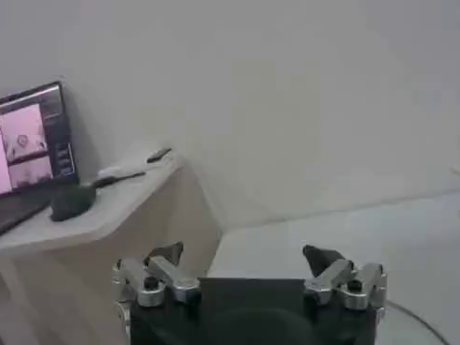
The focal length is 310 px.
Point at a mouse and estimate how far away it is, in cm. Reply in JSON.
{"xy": [73, 201], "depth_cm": 51.3}
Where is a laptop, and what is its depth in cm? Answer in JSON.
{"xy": [10, 134], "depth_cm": 78.9}
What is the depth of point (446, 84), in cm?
59.4
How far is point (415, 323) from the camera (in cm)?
38.8
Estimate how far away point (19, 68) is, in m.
0.78
